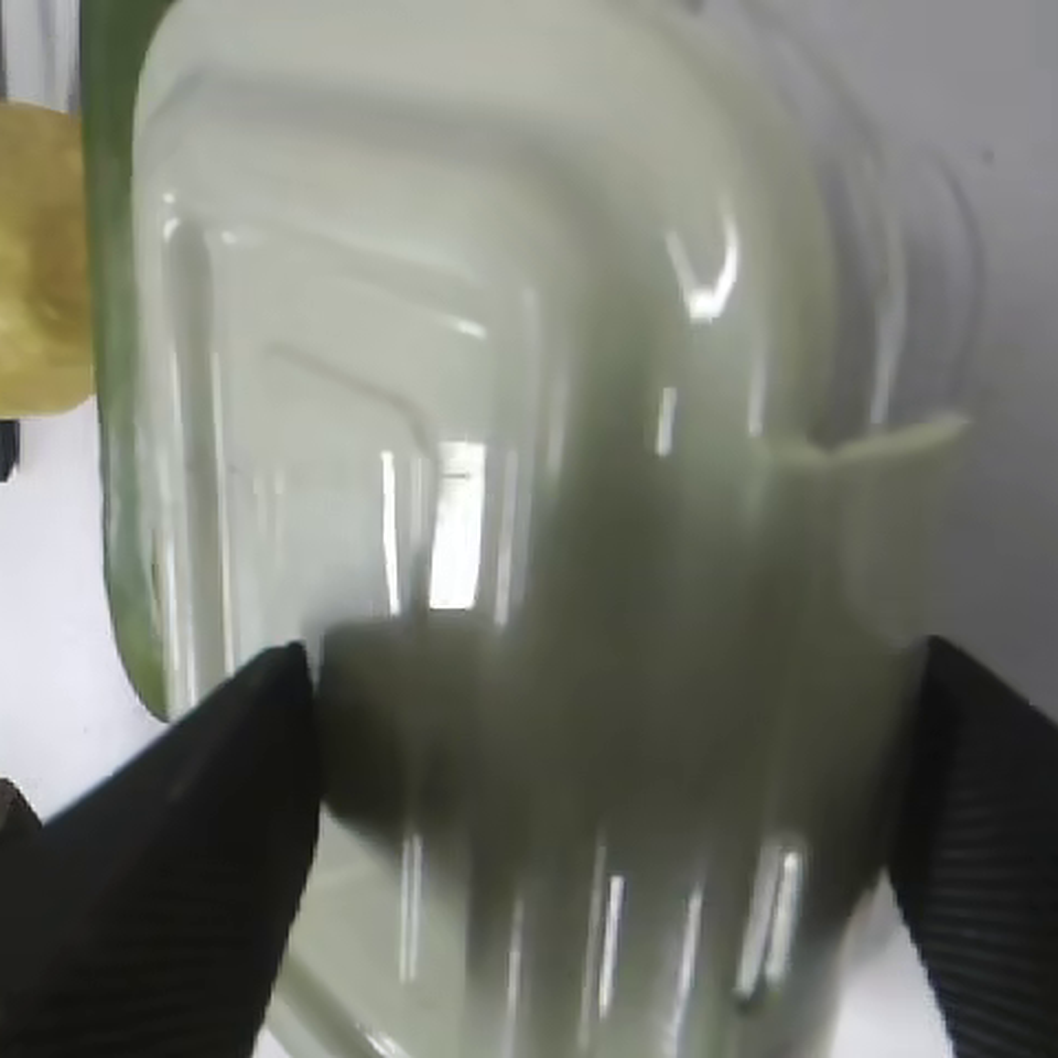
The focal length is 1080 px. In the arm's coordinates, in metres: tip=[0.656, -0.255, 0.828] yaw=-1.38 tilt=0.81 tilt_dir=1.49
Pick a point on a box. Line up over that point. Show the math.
Box: at (541, 508)
Spot straight below the gripper: (600, 715)
Gap right in the picture ≈ 0.012 m, after correcting for the viewing angle (in raw pixels, the point is left of the landing spot)
Gap up in the picture ≈ 0.030 m
Picture right, in the arm's axes = (cos(yaw), sin(yaw)) = (cos(-1.38), sin(-1.38)) = (0.190, -0.982)
Picture up, in the arm's axes = (-sin(yaw), cos(yaw)) = (0.982, 0.190)
Move = gap right · picture right + gap up · picture up = 0.012 · (0.190, -0.982) + 0.030 · (0.982, 0.190) = (0.032, -0.006) m
New position = tip + move = (0.656, -0.255) + (0.032, -0.006) = (0.688, -0.261) m
Distance to move = √(0.032² + (-0.006)²) = 0.033 m
Lined up before the move (within 0.02 m)? 0.033 ≥ 0.02, so no
